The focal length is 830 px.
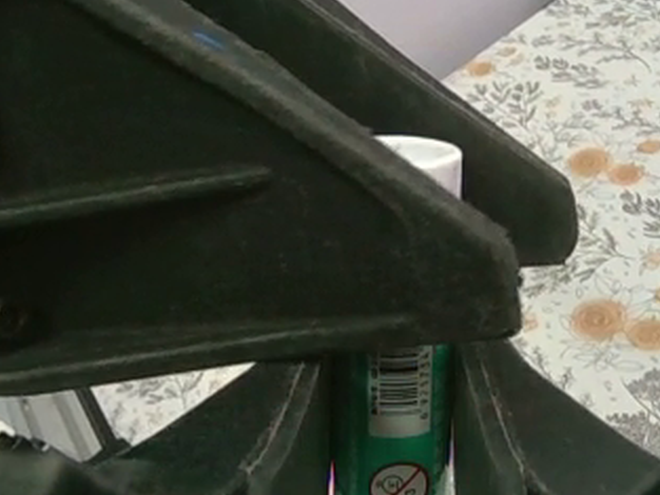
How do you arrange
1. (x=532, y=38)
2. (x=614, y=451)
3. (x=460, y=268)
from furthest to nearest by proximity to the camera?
(x=532, y=38) > (x=460, y=268) > (x=614, y=451)

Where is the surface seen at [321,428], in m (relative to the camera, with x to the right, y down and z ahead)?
(-0.001, 0.024, 0.113)

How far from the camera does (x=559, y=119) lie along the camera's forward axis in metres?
0.780

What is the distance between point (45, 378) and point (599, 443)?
7.7cm

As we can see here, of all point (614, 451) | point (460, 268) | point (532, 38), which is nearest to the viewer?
point (614, 451)

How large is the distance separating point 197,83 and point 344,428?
5.3 centimetres

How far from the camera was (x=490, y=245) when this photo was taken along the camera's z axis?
10.3cm

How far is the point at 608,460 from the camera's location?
79mm

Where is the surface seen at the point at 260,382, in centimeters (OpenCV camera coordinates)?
(-0.8, 1.7, 10.6)

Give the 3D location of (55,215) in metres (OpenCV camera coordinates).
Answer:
(-0.037, -0.004, 0.116)

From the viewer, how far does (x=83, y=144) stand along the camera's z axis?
11.8cm

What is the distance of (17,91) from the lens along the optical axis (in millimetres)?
119

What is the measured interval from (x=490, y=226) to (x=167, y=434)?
0.047 meters

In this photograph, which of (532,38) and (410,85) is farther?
(532,38)

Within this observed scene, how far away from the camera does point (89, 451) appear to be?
708 millimetres

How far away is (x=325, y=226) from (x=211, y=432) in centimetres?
3.2

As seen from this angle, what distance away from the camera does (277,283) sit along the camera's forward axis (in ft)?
0.375

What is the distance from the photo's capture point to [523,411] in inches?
3.70

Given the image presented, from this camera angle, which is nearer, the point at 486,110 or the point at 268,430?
the point at 268,430

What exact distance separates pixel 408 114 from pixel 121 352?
2.15 inches

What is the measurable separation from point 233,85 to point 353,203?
0.071 feet

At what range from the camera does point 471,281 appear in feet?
0.340

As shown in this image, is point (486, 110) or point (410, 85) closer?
point (410, 85)
